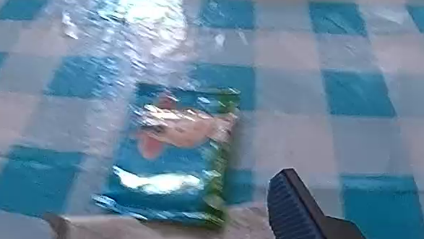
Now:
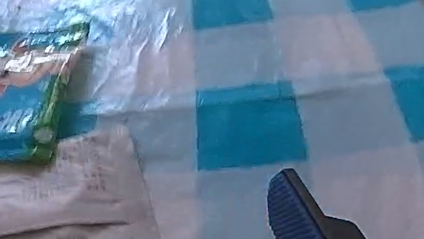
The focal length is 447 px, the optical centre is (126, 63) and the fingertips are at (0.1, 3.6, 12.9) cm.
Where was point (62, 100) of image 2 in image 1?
[225, 167]
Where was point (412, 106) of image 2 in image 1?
out of view
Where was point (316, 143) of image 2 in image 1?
out of view
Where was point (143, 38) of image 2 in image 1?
[286, 115]
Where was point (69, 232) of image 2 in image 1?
out of view
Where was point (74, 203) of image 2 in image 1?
out of view
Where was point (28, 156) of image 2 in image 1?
[201, 221]
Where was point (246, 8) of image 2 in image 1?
[371, 101]
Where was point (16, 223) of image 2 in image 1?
out of view
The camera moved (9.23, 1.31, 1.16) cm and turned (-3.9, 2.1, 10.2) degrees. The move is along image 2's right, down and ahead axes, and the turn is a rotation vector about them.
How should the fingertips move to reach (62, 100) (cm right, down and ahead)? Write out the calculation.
Match in image 1: (225, 167)
Lens distortion: small
Corrected for the turn = (225, 167) rotated by (3.9, -2.1, -10.2) degrees = (221, 118)
Shift in x = 221 - 62 = 159 px
Pixels from centre = 221 - 126 = 95 px
Depth = (focal length · move right - pixels from centre · move ahead) / shift = (447 · 9.23 - 95 · 1.16) / 159 = (4125.81 - 110.2) / 159 = 4015.61 / 159 = 25.3 cm
Right of the camera = (x - centre x) · depth / focal length = (62 - 126) · 25.3 / 447 = -3.6 cm
Down from the camera = (y - centre y) · depth / focal length = (100 - 63) · 25.3 / 447 = 2.1 cm
Offset = (right, down, depth) - fingertips = (-3.6, 2.1, 25.3) - (0.1, 3.6, 12.9) = (-3.7, -1.5, 12.4) cm
If I closed now, would that point be between the fingertips? no
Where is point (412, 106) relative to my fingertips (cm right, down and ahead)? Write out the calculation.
Match in image 1: out of view, so can't triangulate
Depth by eye ≈ 19.6 cm
Right of the camera ≈ 14.8 cm
Down from the camera ≈ 2.2 cm
Offset = (right, down, depth) - fingertips = (14.8, 2.2, 19.6) - (0.1, 3.6, 12.9) = (14.7, -1.4, 6.7) cm
If I closed now, would that point be between the fingertips? no
